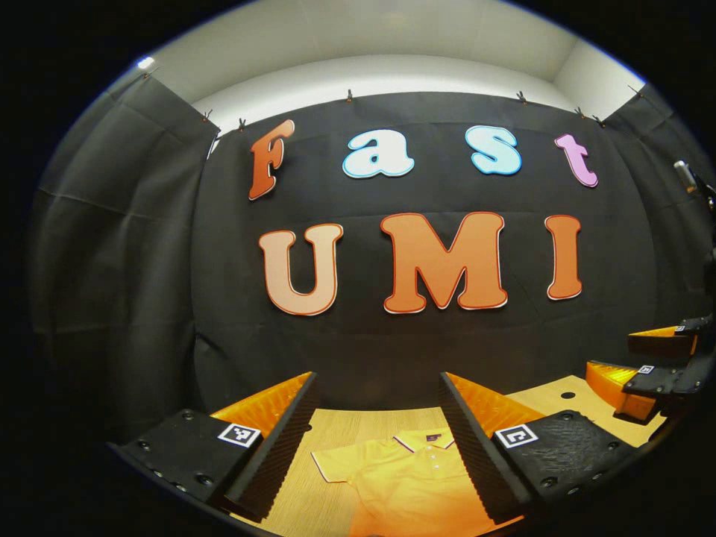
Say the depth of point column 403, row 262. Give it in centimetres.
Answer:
about 66.6 centimetres
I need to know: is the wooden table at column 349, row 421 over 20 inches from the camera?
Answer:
yes
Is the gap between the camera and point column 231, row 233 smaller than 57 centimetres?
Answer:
no
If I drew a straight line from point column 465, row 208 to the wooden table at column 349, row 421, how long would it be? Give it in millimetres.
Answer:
about 851 millimetres
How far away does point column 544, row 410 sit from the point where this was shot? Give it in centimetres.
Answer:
about 39.3 centimetres
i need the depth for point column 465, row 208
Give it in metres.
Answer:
about 0.673 metres
